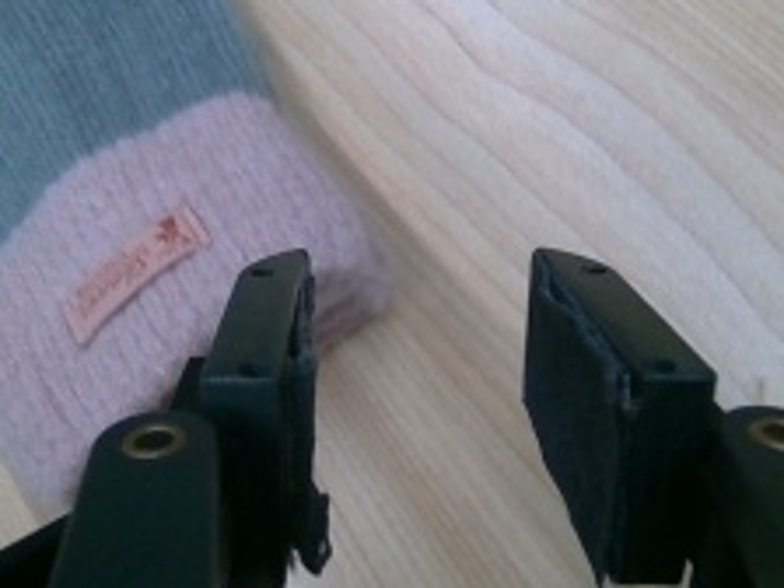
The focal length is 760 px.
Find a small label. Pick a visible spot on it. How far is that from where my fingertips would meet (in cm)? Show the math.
Where the fingertips would meet: at (415, 317), depth ≈ 11.2 cm
Small label: at (173, 239), depth ≈ 14.2 cm
Ahead = object depth − fingertip depth = 14.2 − 11.2 = 3.0 cm
Right of the fingertips ≈ -4.3 cm
Down from the fingertips ≈ -1.2 cm
Distance = √(ahead² + right² + down²) = √(3.0² + (-4.3)² + (-1.2)²) = 5.4 cm
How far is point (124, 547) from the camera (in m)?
0.057
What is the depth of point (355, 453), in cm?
16.3
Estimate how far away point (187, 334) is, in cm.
13.4
